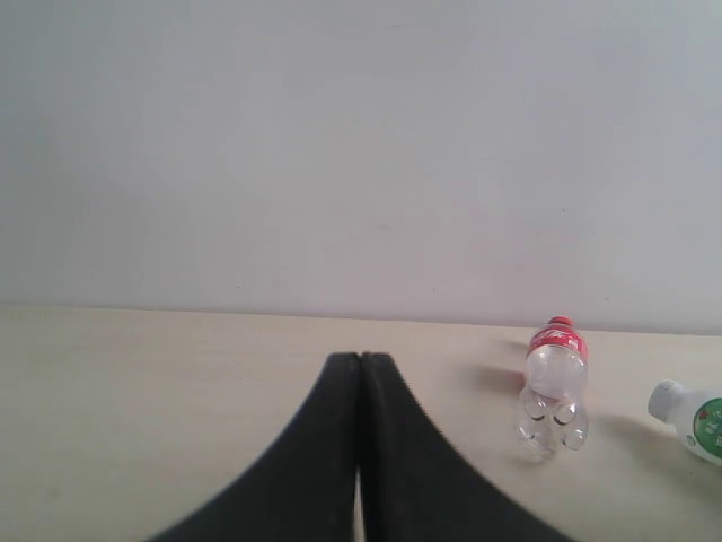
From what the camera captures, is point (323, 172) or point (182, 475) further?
point (323, 172)

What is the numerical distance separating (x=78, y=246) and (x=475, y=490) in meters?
0.71

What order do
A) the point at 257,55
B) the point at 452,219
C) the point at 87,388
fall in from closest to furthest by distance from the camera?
the point at 87,388 → the point at 257,55 → the point at 452,219

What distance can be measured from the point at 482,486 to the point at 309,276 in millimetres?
655

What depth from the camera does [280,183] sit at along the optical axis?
676 millimetres

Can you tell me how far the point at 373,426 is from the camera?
0.09m

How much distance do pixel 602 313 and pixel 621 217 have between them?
141mm

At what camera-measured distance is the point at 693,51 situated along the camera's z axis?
65.4cm

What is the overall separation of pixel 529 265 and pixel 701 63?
308mm

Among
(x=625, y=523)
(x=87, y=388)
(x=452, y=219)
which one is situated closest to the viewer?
(x=625, y=523)

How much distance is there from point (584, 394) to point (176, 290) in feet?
1.64

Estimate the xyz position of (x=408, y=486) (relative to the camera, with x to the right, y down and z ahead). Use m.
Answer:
(0.006, 0.030, 0.070)

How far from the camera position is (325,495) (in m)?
0.07

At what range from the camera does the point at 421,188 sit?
68.9cm

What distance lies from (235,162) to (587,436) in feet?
1.57

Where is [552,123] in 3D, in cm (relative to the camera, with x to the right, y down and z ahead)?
(23.3, -14.7, 67.3)

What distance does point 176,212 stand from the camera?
68.0 centimetres

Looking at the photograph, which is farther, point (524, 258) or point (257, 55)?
point (524, 258)

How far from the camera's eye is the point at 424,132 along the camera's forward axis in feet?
2.18

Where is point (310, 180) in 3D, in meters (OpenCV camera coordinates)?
(-0.059, -0.080, 0.677)

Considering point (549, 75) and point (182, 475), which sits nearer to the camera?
point (182, 475)

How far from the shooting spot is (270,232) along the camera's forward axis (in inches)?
27.43

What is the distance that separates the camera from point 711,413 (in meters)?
0.47
